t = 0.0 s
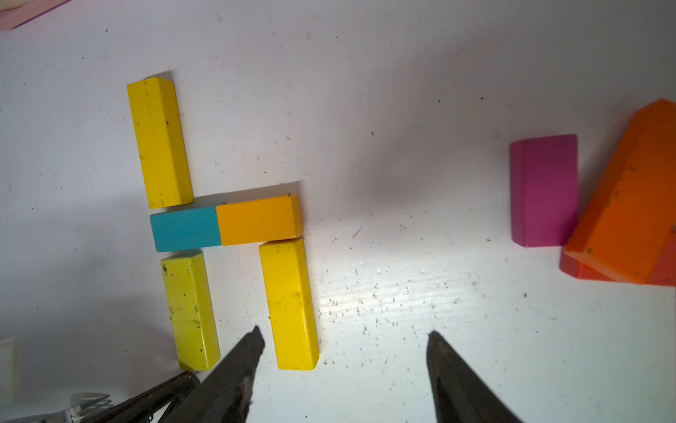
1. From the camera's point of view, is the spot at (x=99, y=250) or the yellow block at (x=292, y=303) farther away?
The farther one is the spot at (x=99, y=250).
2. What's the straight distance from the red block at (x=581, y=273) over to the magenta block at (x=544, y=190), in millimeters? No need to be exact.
It comes to 51 mm.
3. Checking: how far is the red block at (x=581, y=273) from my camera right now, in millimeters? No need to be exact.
Maybe 138 mm.
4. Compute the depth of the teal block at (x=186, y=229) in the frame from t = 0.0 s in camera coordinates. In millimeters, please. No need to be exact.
Somewhere near 180 mm.
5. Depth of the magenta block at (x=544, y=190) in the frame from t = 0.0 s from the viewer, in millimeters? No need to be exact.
Around 137 mm.
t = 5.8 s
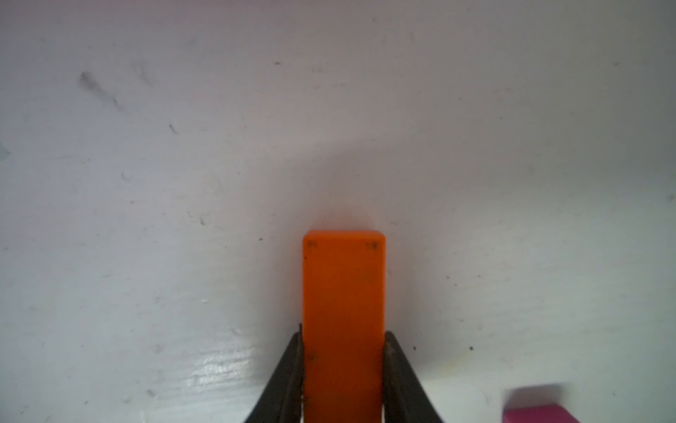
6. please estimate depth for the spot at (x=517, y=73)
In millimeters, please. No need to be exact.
Roughly 94 mm.
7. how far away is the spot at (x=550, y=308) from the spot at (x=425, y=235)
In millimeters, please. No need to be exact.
I'd say 64 mm.
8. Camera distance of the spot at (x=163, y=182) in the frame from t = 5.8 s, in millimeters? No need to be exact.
Somewhere near 83 mm.
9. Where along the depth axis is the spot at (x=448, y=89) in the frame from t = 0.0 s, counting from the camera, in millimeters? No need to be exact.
It's about 152 mm away.
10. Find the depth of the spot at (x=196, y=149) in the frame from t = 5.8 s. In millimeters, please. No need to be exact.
Somewhere near 83 mm.
